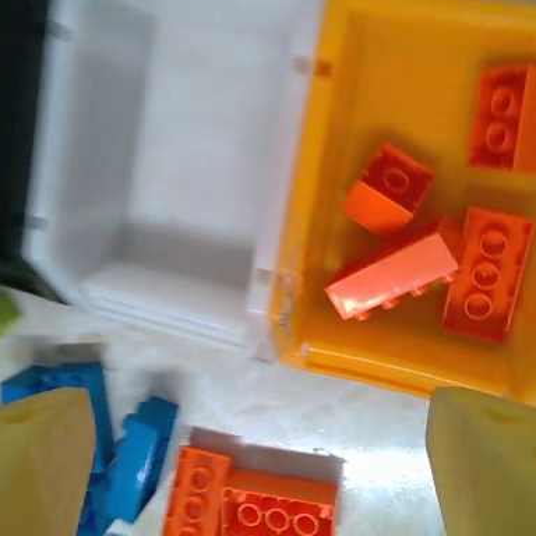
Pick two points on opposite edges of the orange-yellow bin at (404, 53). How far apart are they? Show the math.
True size ≈ 17.8 cm
Edges: (423, 395), (496, 0)
Size in pixels = √((496 − 423)² + (395 − 0)²) = 402 px
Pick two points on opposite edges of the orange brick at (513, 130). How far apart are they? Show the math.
True size ≈ 4.7 cm
Edges: (507, 169), (523, 66)
Size in pixels = √((523 − 507)² + (169 − 66)²) = 104 px
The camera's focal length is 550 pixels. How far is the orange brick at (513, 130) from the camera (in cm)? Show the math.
Distance from the camera = focal length × true size ÷ size in pixels = 550 × 4.7 ÷ 104 = 24.9 cm
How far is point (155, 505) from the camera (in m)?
0.348
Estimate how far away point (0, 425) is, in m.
0.076
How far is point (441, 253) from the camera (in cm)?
24.5
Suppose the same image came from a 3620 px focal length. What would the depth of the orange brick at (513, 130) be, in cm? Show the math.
Distance from the camera = focal length × true size ÷ size in pixels = 3620 × 4.7 ÷ 104 = 163.6 cm
